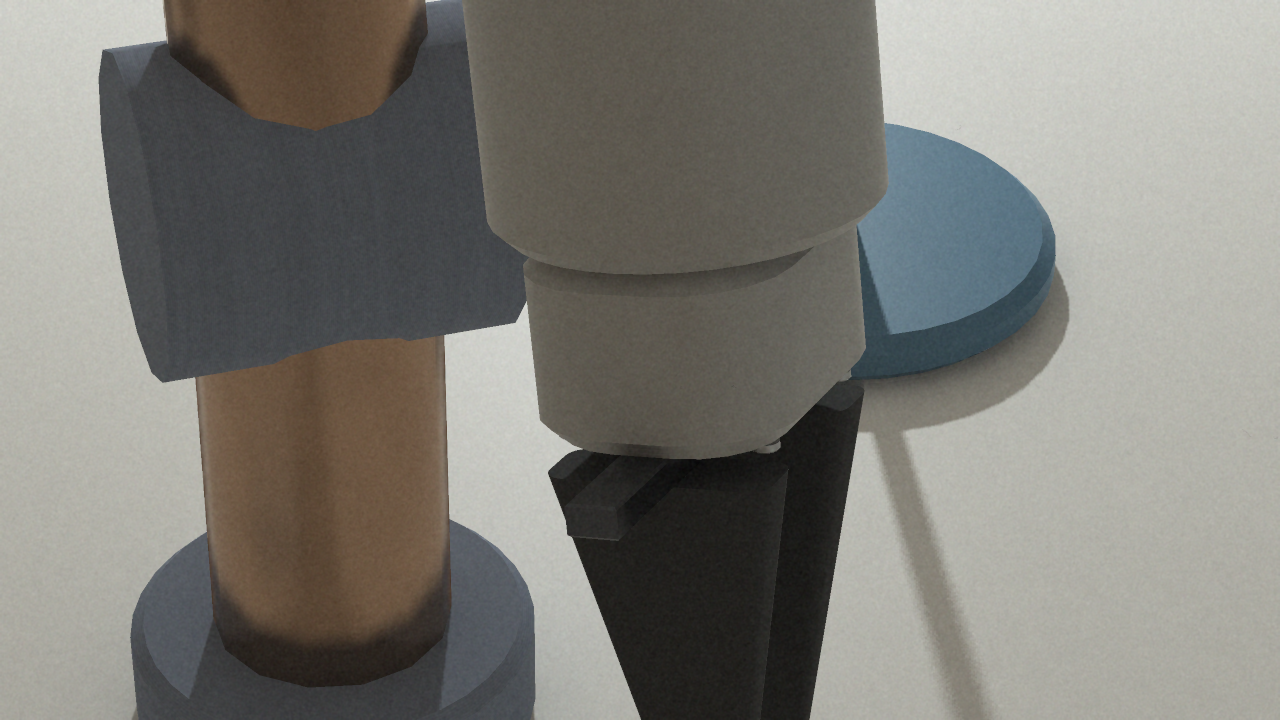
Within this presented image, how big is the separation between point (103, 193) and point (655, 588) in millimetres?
730

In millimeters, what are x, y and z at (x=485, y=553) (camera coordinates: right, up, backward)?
(-46, -58, -1093)

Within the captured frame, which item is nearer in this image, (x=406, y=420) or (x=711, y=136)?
(x=711, y=136)

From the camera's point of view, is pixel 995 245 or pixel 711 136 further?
pixel 995 245

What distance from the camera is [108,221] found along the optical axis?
1.305 meters

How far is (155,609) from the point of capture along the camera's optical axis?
1.070 meters

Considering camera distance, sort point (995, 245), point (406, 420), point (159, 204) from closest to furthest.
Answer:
1. point (159, 204)
2. point (406, 420)
3. point (995, 245)

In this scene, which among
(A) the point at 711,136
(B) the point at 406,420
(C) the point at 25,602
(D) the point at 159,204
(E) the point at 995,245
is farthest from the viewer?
(E) the point at 995,245

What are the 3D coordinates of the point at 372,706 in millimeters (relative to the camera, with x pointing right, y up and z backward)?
(-76, -99, -1035)

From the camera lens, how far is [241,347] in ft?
3.140

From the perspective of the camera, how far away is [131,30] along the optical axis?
1.417 m

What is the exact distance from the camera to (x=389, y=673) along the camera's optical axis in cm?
104.6

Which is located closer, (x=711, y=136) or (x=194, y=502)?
(x=711, y=136)

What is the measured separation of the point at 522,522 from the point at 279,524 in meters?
0.165

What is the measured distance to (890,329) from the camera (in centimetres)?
122.2

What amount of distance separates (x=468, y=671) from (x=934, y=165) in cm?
34.1

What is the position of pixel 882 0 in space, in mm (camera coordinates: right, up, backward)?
(96, 142, -1441)

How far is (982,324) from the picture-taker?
1.230 metres

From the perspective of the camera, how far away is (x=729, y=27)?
0.577m

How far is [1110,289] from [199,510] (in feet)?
1.092

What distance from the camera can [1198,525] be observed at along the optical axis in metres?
1.165

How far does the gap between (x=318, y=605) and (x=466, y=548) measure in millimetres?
81

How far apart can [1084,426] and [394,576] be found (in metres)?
0.285
